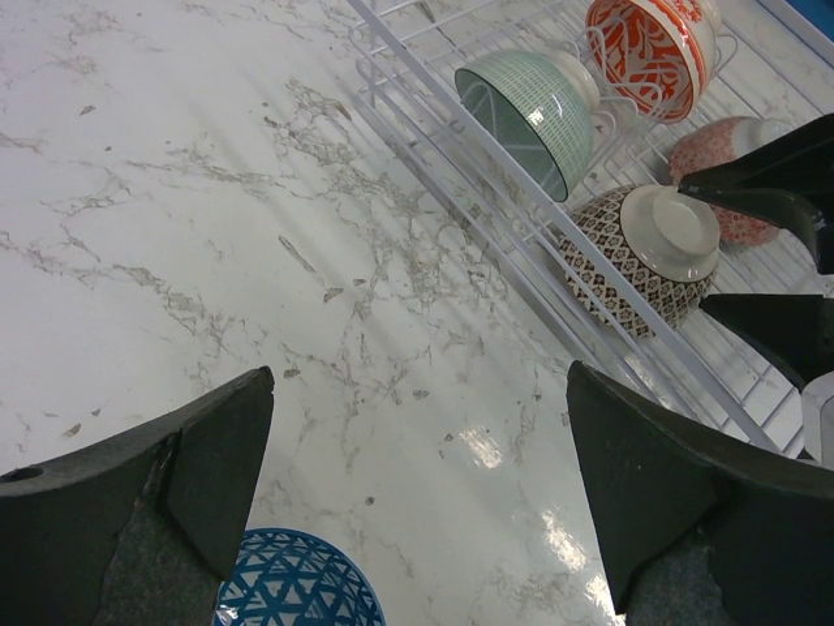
fingertip-to-green bowl near (519, 97) distance - 21.0 cm
remaining stroke from fingertips to the orange-and-white bowl near (647, 42) - 35.7 cm
the orange-and-white bowl near (647, 42) side relative to gripper (left/right) - right
